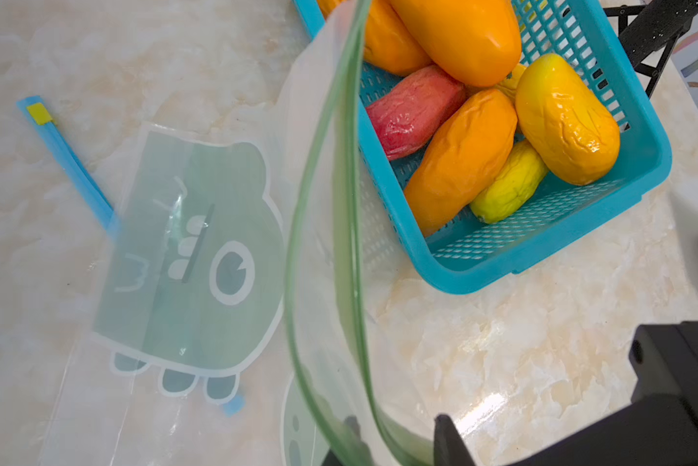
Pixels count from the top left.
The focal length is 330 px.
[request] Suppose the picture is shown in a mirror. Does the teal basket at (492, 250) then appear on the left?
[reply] Yes.
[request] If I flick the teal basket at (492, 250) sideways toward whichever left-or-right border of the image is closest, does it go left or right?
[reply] Right.
